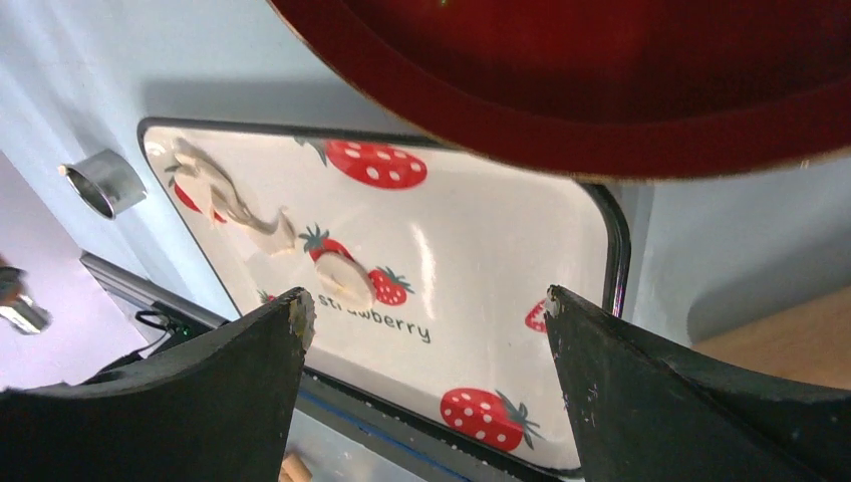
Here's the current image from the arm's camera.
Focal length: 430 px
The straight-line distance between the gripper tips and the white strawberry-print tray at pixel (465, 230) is 87 millimeters.
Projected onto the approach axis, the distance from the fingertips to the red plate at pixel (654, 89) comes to 51 millimeters.
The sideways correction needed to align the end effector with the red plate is 77 millimeters right.
